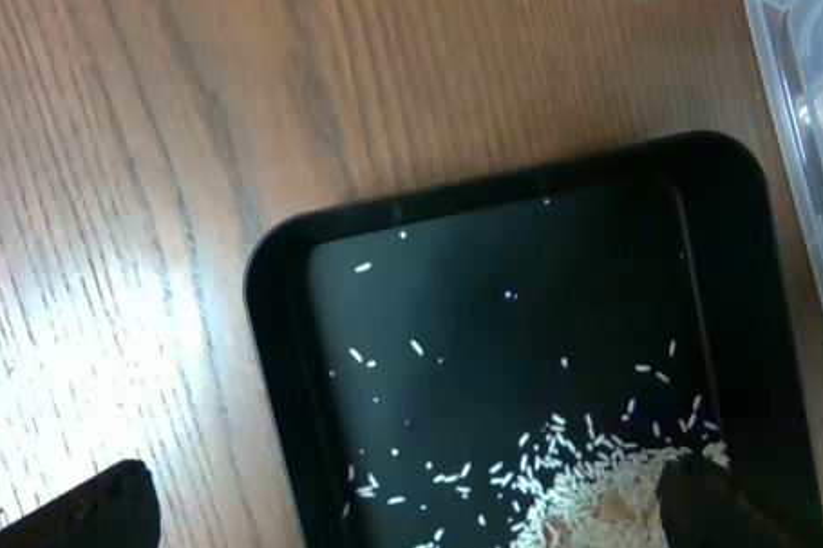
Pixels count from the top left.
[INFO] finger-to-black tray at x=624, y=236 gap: 18.4 centimeters
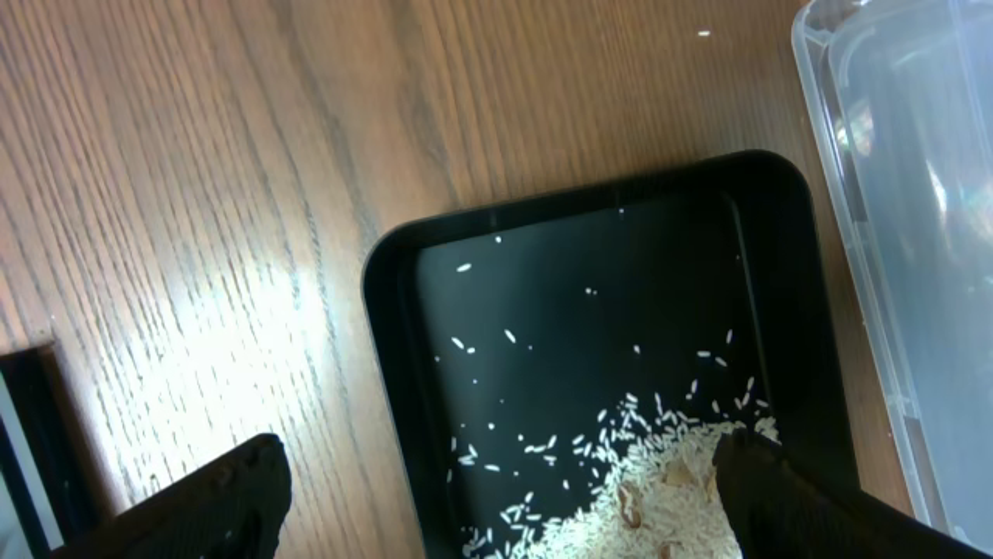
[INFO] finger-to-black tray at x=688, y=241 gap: 18.4 centimeters
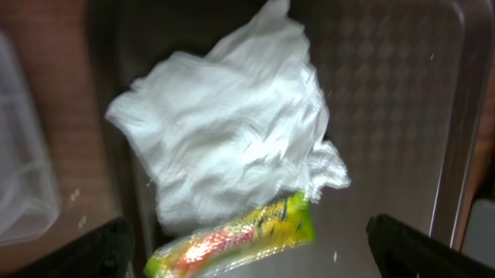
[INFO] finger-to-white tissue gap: 9.4 centimeters
